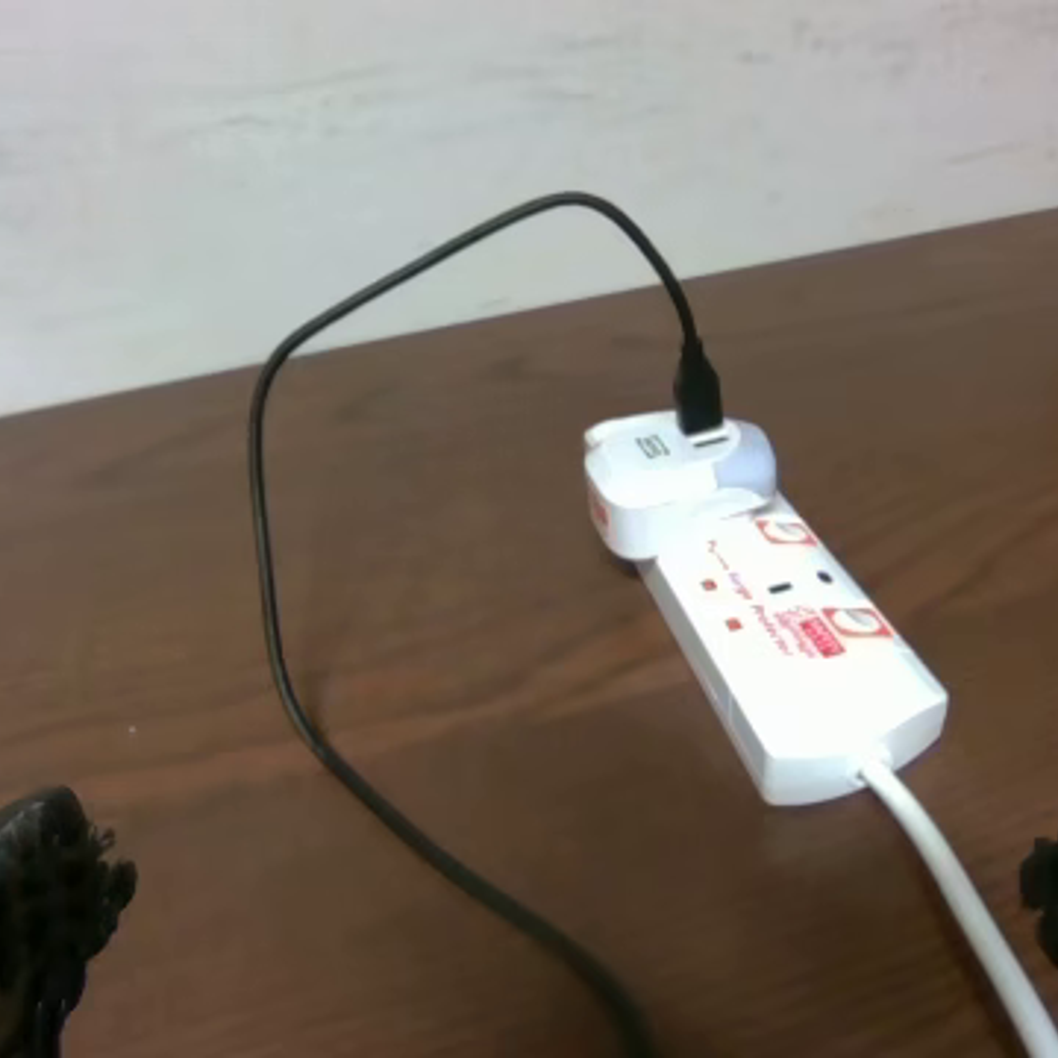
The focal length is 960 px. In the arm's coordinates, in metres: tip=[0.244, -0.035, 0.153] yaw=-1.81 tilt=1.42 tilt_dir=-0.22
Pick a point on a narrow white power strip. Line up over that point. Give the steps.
Narrow white power strip: pixel (830, 700)
Spot straight below the gripper: below the image
Offset right in the image ≈ 0.064 m
Offset up in the image ≈ 0.146 m
Image right, in the arm's axes = (cos(yaw), sin(yaw)) = (cos(-1.81), sin(-1.81)) = (-0.237, -0.972)
Image up, in the arm's axes = (-sin(yaw), cos(yaw)) = (0.972, -0.237)
Move = offset right × image right + offset up × image up = 0.064 × (-0.237, -0.972) + 0.146 × (0.972, -0.237) = (0.127, -0.097) m
Goal = tip + move = (0.244, -0.035) + (0.127, -0.097) = (0.371, -0.132) m
Length of the move = √(0.127² + (-0.097)²) = 0.160 m
Already lined up (within 0.02 m)? 0.160 ≥ 0.02, so no
